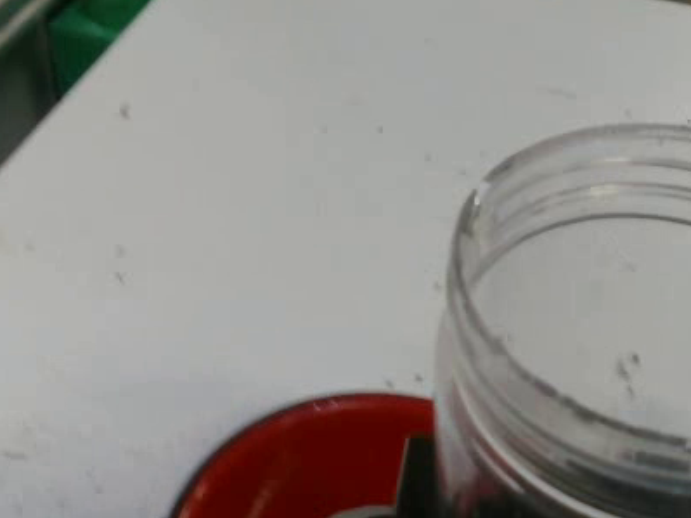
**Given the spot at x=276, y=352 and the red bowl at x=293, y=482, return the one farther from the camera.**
The spot at x=276, y=352 is further away.

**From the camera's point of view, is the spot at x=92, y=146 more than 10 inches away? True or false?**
true

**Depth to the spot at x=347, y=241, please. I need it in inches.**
That's 22.9 inches.

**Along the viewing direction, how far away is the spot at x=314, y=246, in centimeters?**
57.7 centimeters, roughly.

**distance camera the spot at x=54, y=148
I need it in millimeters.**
About 625 millimeters from the camera.

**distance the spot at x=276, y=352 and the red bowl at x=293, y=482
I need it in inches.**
Close to 4.4 inches.

